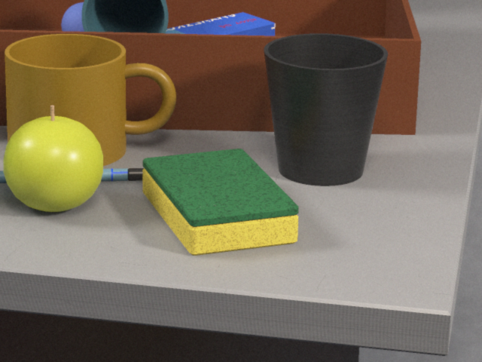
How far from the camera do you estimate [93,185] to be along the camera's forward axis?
110.5cm

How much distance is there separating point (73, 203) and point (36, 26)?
444 millimetres

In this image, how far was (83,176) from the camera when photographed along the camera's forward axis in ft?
3.58

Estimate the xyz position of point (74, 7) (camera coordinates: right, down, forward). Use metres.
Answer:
(-0.144, -0.150, 1.440)

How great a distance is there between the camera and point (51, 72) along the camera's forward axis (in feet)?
3.81

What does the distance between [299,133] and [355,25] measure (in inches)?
14.67

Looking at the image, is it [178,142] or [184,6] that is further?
[184,6]

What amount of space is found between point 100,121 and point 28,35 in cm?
11.0

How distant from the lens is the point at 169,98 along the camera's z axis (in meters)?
1.21

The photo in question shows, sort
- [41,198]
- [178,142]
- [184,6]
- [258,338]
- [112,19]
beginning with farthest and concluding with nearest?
[258,338] → [184,6] → [112,19] → [178,142] → [41,198]

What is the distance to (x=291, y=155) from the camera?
1.17 m

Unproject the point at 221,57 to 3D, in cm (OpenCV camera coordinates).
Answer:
(-1.4, -9.3, 125.3)

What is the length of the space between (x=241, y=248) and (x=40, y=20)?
517 mm

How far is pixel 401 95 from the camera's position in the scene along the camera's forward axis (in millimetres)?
1263

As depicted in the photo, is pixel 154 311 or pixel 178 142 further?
pixel 178 142

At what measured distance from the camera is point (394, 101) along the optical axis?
1.26 m

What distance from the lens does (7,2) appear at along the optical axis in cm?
150.2
